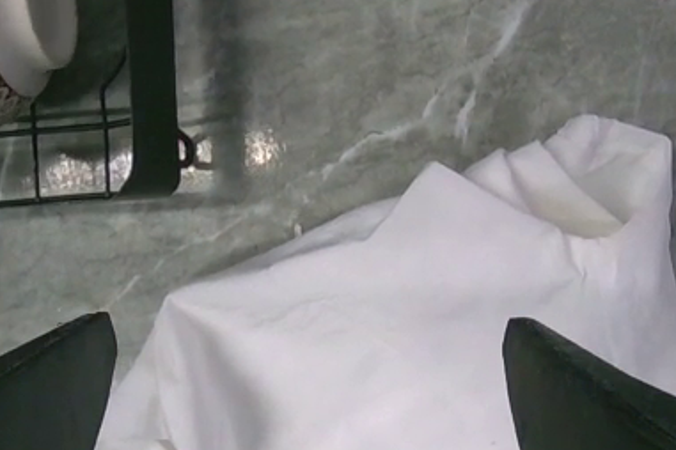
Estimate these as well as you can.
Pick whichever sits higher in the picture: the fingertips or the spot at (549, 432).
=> the fingertips
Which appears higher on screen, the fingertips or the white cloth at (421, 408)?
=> the fingertips
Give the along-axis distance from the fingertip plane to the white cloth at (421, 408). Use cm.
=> 6.1 cm
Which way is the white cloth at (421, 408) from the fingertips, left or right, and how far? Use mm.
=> 45 mm right
